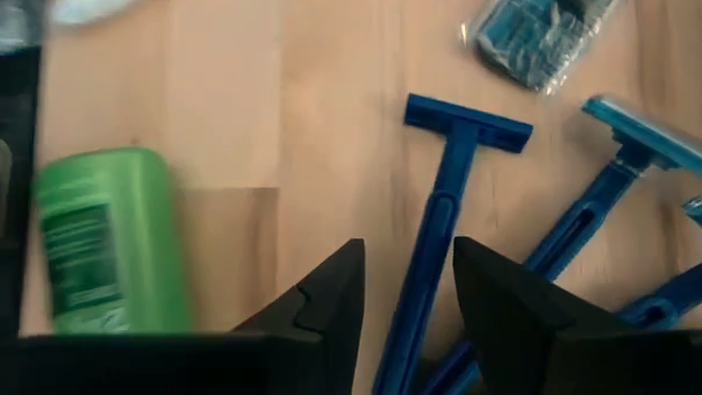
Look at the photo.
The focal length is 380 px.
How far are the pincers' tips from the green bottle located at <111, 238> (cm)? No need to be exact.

8

